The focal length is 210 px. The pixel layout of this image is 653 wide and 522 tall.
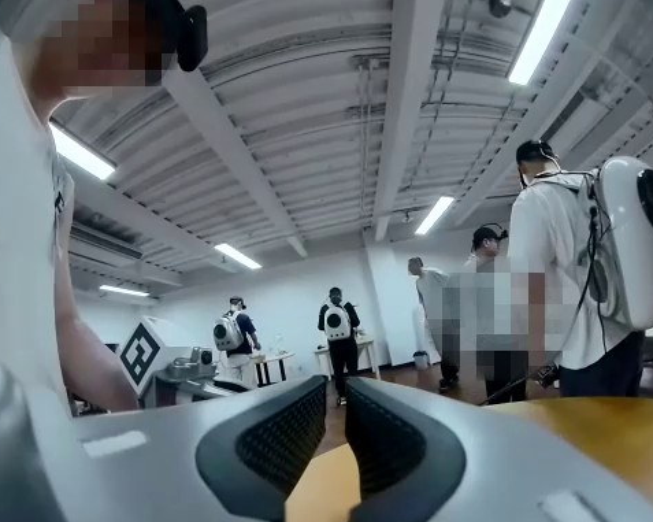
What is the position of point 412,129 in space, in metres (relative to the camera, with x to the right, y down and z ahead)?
(0.766, -1.215, 1.634)

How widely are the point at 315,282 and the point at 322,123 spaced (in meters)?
2.855

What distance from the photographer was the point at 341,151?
225.1 centimetres

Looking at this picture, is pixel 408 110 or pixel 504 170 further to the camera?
pixel 504 170

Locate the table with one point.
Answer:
[649, 433]

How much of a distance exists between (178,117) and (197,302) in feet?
12.703

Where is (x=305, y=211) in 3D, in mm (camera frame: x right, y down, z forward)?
(-332, -794, 3283)

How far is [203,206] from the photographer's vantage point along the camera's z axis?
2607 millimetres

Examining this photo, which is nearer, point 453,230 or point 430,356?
point 430,356

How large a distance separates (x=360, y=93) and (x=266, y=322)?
3.909 m

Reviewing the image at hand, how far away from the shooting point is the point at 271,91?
57.28 inches

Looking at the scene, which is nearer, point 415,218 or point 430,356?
point 430,356

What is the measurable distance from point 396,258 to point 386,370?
216.6 cm

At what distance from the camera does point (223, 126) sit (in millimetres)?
1460

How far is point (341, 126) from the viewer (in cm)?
192.8

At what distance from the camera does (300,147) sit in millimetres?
2113

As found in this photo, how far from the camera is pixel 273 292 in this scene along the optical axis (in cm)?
410.5

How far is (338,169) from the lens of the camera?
2.528 m
